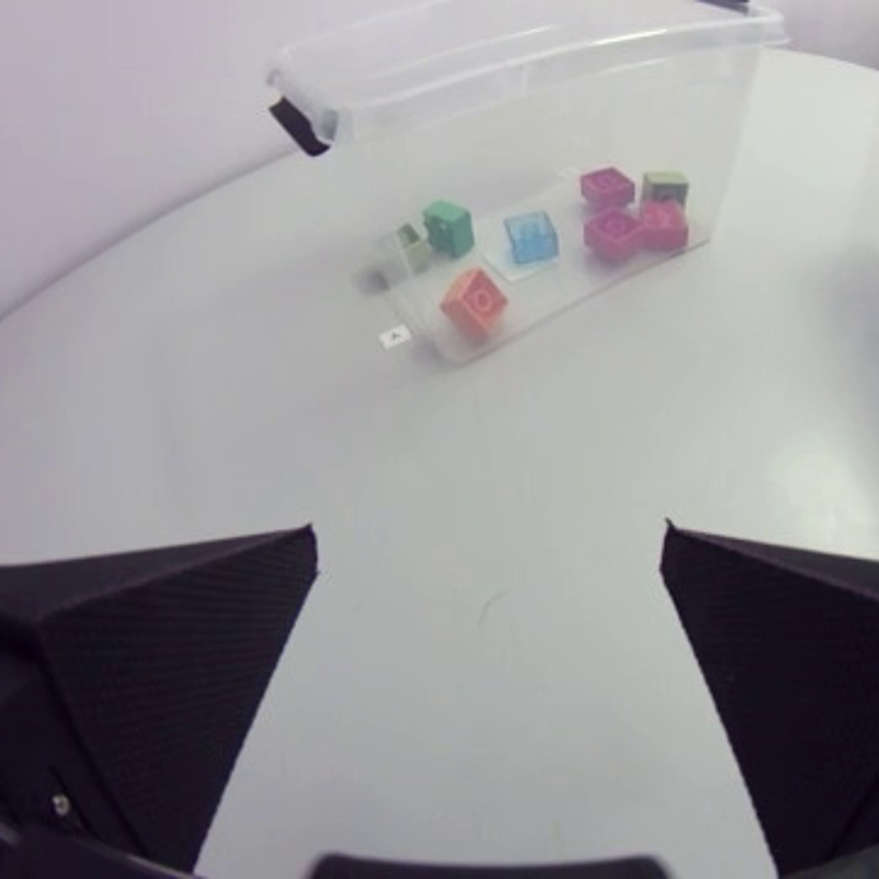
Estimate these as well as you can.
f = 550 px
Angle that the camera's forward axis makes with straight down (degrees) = 36
